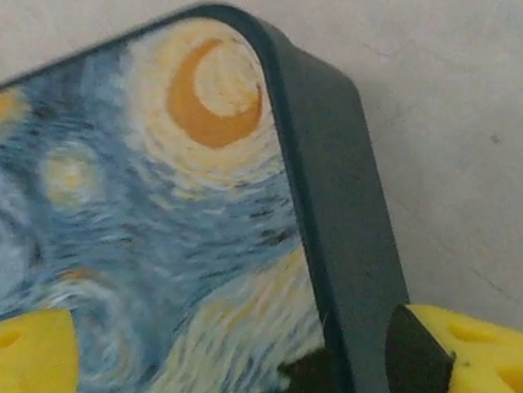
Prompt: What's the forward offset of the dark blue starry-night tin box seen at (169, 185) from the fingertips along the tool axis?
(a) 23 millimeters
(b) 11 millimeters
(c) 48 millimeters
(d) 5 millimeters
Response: a

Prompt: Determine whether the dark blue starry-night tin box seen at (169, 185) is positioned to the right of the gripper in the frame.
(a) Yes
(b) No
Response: b

